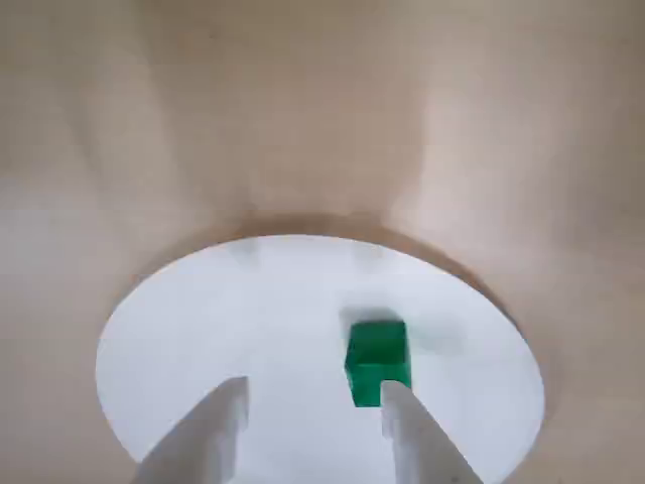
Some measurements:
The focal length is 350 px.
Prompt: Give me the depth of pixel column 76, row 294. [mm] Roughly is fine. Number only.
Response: 145

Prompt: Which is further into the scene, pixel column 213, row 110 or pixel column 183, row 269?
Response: pixel column 183, row 269

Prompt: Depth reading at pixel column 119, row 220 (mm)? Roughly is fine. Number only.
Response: 128

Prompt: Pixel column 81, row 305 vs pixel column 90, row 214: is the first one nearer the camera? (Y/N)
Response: N

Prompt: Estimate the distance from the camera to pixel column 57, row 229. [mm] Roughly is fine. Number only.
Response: 130

